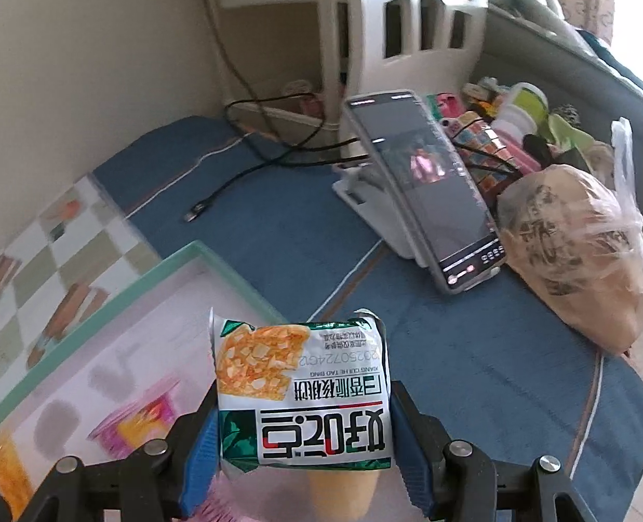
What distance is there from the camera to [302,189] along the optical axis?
0.972 ft

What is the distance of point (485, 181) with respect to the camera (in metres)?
0.270

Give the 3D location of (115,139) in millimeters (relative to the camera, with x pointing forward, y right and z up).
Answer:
(372, -294, 189)

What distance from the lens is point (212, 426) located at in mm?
83

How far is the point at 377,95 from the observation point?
0.231m

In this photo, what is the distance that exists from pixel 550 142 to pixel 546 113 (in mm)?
43

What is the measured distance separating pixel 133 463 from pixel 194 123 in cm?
46.1

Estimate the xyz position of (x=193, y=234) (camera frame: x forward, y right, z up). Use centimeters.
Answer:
(26.2, -11.1, 2.5)

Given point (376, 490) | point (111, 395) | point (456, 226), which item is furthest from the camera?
point (456, 226)

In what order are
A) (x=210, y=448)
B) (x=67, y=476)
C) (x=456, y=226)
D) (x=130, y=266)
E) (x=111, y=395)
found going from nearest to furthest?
(x=67, y=476)
(x=210, y=448)
(x=111, y=395)
(x=456, y=226)
(x=130, y=266)

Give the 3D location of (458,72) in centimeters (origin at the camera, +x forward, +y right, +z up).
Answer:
(43.6, 23.2, 32.5)

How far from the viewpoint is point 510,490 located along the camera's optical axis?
0.055 meters

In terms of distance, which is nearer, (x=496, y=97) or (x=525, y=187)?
(x=525, y=187)

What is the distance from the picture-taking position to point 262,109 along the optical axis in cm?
41.2

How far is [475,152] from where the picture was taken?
27.0 cm

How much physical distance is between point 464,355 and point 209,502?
175 mm

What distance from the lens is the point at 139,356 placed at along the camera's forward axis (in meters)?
0.188

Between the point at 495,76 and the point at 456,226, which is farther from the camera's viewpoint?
the point at 495,76

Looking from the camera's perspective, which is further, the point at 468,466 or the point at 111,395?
the point at 111,395

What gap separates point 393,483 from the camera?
0.456ft

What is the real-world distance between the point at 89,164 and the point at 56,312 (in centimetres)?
25.7

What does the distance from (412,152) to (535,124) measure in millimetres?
246

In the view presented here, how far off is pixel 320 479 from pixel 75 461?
10.0 cm
